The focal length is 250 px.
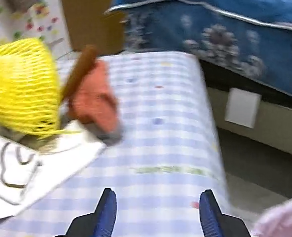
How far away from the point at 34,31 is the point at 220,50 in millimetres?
1437

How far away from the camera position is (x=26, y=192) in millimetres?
270

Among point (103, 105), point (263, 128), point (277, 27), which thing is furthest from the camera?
point (263, 128)

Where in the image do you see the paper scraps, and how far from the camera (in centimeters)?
(34, 170), 28.7 centimeters

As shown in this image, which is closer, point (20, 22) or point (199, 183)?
point (199, 183)

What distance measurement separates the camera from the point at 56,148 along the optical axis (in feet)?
1.074

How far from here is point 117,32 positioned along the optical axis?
161.6 cm

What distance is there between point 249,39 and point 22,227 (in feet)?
1.857

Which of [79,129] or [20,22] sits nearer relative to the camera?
[79,129]

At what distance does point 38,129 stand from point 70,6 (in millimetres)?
1585

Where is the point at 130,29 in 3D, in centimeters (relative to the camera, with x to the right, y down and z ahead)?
(-5.3, -28.4, 75.4)

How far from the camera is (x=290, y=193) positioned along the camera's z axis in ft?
2.242

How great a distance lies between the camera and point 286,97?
56.1 cm

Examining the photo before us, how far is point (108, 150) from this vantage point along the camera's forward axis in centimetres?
31.7

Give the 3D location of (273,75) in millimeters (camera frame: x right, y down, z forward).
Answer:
(305, -109, 531)

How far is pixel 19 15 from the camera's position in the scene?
1.411 meters

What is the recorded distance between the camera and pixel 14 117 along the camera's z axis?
0.293 metres

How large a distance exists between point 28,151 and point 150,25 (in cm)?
53.4
